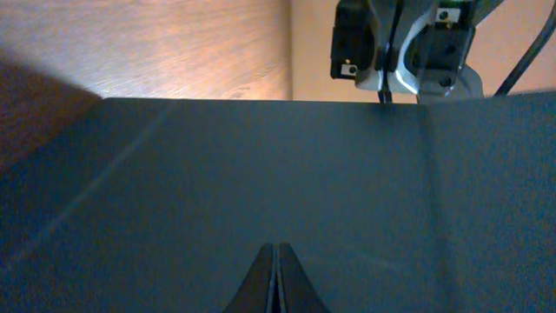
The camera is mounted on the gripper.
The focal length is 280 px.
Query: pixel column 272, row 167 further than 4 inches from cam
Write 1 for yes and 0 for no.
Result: 1
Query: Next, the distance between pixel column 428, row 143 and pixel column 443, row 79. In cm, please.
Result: 8.3
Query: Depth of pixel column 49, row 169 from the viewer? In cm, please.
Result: 18.7
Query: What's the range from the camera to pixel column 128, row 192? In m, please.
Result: 0.165
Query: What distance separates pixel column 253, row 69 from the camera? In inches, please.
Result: 22.2
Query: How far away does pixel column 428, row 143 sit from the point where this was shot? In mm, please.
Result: 164
